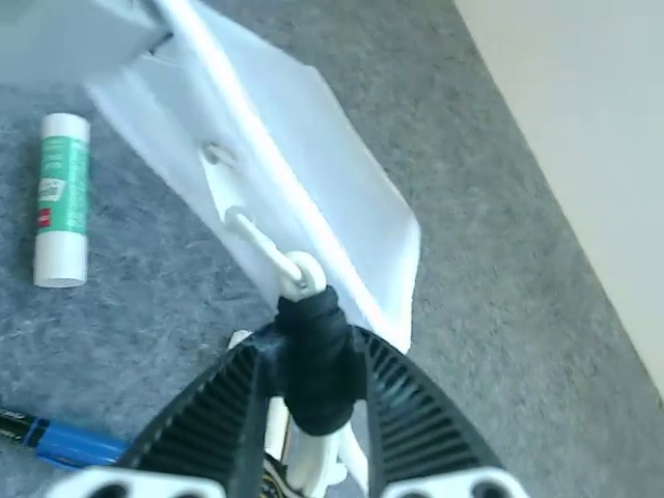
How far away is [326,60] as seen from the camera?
345mm

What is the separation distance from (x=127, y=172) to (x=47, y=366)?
0.10 metres

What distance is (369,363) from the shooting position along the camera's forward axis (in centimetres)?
11.1

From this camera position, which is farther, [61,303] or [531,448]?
[531,448]

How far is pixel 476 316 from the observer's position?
0.34 metres

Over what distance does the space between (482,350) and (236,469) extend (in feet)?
0.90

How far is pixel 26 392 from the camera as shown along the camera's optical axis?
0.20 m

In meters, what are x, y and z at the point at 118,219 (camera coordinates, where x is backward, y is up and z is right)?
(-0.236, 0.015, -0.114)

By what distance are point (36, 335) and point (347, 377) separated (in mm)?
160

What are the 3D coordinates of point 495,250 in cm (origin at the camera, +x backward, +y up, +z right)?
(-36.6, -0.1, 11.7)

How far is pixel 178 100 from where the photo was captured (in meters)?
0.13

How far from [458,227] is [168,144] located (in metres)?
0.26

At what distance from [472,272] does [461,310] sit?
1.34 inches

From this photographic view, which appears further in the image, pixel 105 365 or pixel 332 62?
pixel 332 62

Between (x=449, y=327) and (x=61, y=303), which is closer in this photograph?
(x=61, y=303)

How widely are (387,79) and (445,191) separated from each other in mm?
100

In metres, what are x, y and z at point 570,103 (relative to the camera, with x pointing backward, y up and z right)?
(-0.412, 0.128, 0.197)

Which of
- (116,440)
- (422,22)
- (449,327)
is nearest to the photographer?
(116,440)

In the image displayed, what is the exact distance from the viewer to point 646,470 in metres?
0.38

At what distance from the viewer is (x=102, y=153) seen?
0.24m

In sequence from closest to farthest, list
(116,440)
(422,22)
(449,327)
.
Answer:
(116,440), (449,327), (422,22)

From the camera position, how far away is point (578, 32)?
0.39 m

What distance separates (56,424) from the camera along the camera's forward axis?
0.20 meters
